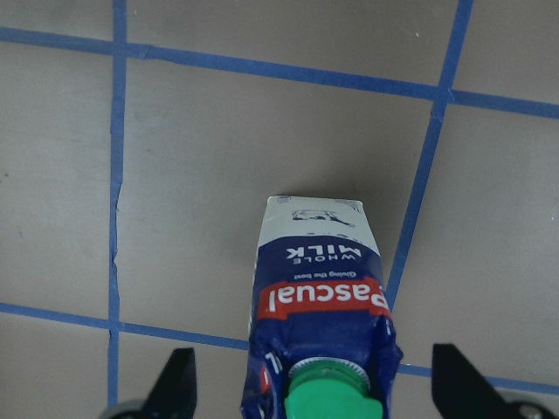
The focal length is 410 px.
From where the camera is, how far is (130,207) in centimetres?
33.5

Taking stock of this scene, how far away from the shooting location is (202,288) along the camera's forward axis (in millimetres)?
355

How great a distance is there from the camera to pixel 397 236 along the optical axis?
32.9 cm

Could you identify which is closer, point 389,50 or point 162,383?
point 162,383

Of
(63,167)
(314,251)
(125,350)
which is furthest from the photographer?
(125,350)

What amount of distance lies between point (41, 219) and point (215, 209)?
5.91 inches

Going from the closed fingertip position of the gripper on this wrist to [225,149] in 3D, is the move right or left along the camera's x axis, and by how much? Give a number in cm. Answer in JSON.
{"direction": "left", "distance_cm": 5.5}

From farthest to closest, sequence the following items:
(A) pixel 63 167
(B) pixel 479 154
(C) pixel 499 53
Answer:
(A) pixel 63 167, (B) pixel 479 154, (C) pixel 499 53

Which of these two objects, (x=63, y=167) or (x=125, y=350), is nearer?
(x=63, y=167)

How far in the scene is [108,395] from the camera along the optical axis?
39.8cm

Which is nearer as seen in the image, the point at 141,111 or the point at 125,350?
the point at 141,111

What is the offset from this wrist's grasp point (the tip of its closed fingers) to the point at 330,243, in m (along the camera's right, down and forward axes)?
(0.013, -0.040, 0.044)

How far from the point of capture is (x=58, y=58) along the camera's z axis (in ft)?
0.986

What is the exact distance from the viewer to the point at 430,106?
296 mm

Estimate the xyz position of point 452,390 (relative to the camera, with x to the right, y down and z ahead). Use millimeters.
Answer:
(54, 58, 129)

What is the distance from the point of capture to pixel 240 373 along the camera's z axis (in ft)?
1.250

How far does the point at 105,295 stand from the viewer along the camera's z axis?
0.363m

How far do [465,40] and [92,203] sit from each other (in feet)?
1.020

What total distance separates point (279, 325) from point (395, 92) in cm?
20.7

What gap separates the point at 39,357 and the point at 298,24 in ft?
1.249

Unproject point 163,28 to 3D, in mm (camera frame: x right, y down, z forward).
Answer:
(-84, -130, 290)

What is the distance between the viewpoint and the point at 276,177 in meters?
0.320

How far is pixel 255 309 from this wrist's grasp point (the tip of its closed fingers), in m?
0.029

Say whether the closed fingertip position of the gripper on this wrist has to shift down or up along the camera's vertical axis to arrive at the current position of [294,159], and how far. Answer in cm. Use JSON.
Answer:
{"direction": "up", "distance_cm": 9.7}

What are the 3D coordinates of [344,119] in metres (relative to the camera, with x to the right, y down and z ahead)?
(0.047, -0.067, 0.303)

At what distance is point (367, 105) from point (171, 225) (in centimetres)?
18.3
